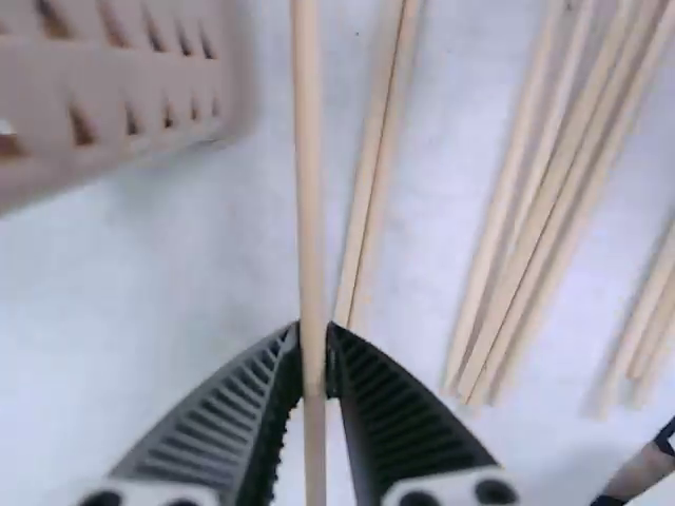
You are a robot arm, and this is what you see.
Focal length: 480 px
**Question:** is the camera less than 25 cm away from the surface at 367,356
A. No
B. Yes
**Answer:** B. Yes

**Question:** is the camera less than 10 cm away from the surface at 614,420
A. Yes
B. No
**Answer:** B. No

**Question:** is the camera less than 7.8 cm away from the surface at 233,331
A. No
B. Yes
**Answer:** A. No

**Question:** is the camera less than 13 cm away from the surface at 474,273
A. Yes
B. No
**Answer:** B. No

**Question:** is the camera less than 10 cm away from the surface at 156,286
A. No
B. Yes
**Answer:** A. No

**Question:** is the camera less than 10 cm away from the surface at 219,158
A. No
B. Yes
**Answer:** A. No

